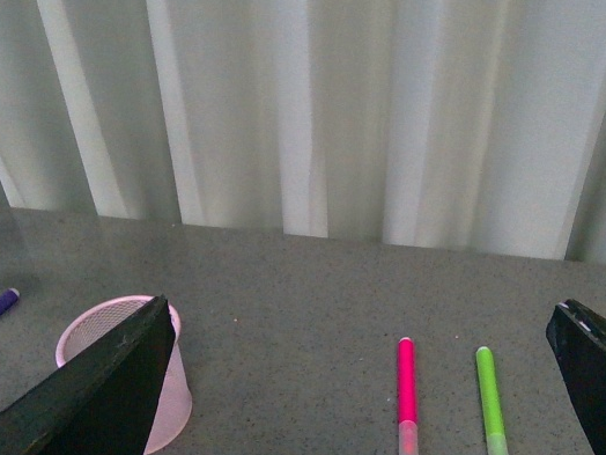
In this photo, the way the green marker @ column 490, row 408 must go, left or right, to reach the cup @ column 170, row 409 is left.
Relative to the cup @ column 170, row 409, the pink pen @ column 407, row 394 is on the right in the image.
